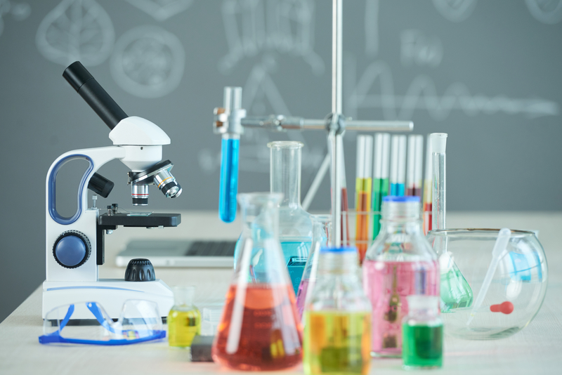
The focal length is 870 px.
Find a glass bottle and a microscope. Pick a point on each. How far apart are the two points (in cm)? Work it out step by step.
Glass bottle: pixel (397, 271), depth: about 72.0 cm
Microscope: pixel (91, 223), depth: about 90.2 cm
Offset across the image: about 29.5 cm
Depth offset = 90.2 - 72.0 = 18.2 cm
Straight-line distance = sqrt(offset across the image^2 + depth offset^2) = sqrt(29.5^2 + 18.2^2) = 34.7 cm
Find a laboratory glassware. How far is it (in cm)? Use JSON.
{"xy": [447, 263], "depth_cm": 79.6}
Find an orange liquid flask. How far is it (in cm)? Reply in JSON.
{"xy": [260, 297], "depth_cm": 69.6}
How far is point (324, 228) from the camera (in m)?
0.82
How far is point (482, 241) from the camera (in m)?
0.79
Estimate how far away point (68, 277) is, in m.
0.90
